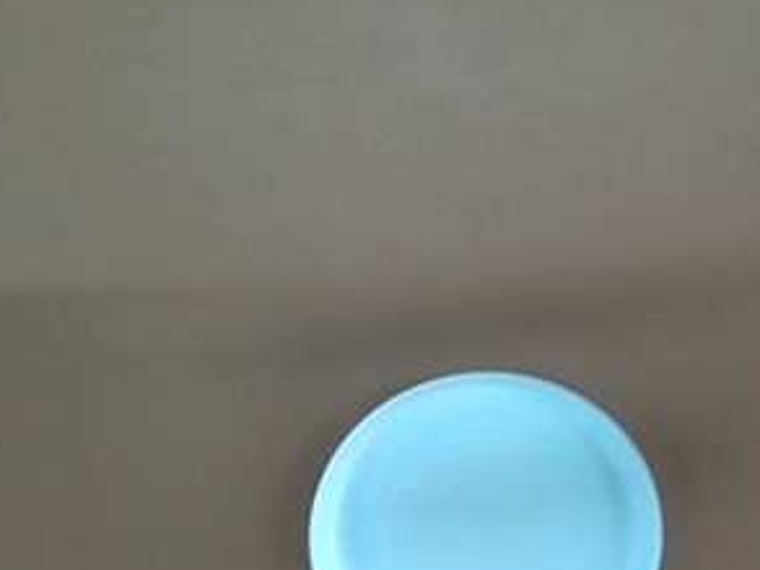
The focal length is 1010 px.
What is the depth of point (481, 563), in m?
0.55
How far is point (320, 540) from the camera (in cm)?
53.1
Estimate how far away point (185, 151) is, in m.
0.50
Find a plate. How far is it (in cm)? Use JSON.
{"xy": [486, 511], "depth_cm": 54.2}
